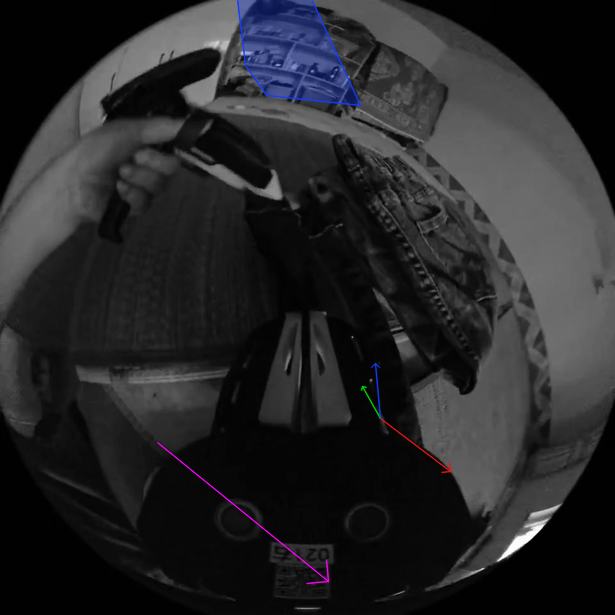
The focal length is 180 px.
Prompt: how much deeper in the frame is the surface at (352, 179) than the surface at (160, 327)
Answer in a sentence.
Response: The distance from the camera to the surface at (352, 179) exceeds that to the surface at (160, 327) by 7.0 centimetres.

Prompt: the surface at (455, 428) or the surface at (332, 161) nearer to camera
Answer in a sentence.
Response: Measured from the camera, the closer of the surface at (455, 428) and the surface at (332, 161) is the surface at (455, 428).

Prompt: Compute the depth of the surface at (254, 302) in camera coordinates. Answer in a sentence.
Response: The surface at (254, 302) sits 29.8 centimetres from the camera.

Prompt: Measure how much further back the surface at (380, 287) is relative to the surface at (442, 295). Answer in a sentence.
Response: The depth offset of the surface at (380, 287) relative to the surface at (442, 295) is 7.2 centimetres.

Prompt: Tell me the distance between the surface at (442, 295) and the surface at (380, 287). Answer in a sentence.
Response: Measured in 3D, the distance from the surface at (442, 295) to the surface at (380, 287) is 12.1 centimetres.

